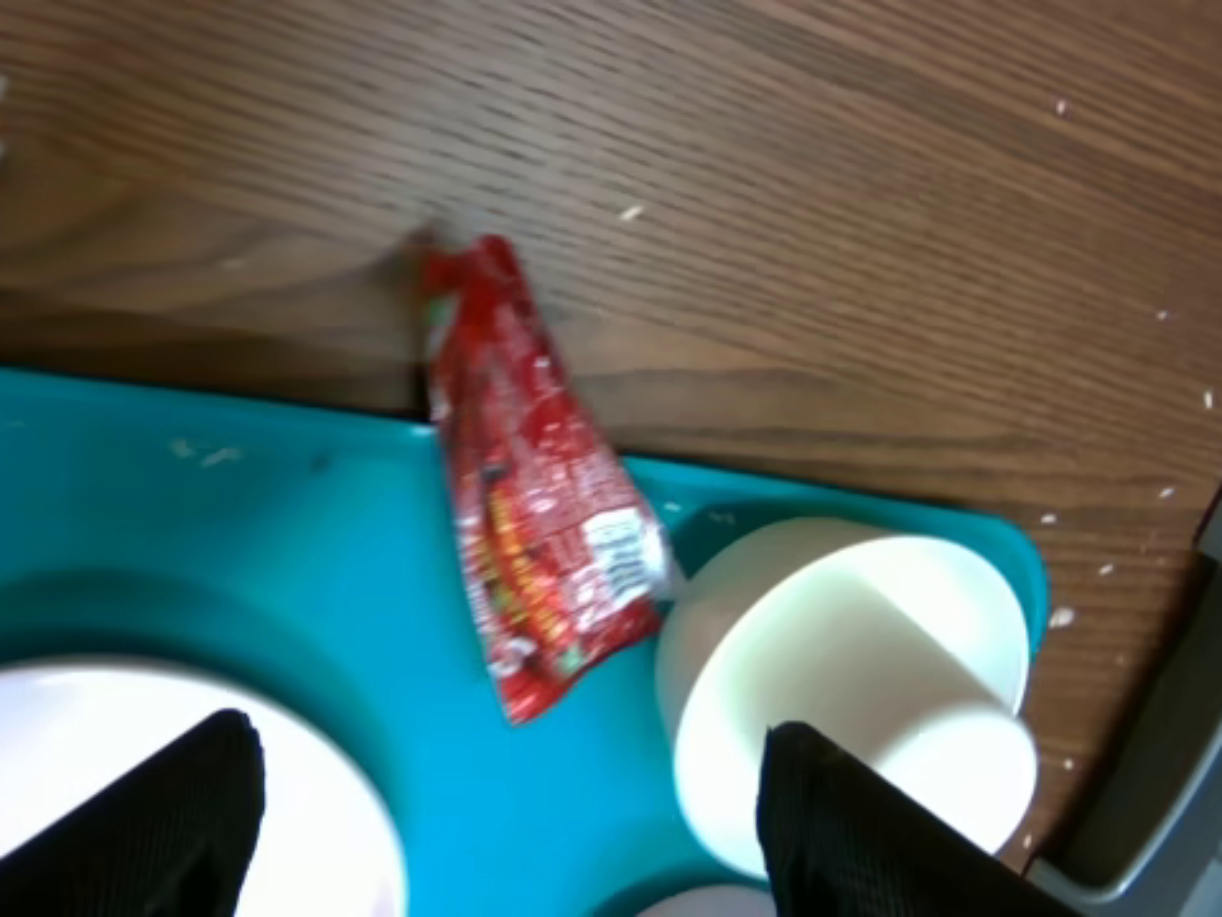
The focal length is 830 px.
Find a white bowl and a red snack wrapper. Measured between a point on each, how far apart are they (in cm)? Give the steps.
White bowl: at (843, 627), depth ≈ 23.2 cm
Red snack wrapper: at (558, 533), depth ≈ 22.0 cm
Gap across the image ≈ 8.5 cm
Depth gap = 23.2 - 22.0 = 1.2 cm
Straight-line distance = sqrt(gap across the image^2 + depth gap^2) = sqrt(8.5^2 + 1.2^2) = 8.6 cm
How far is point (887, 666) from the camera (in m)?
0.221
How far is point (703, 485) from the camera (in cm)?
25.4
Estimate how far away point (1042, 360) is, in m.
0.289
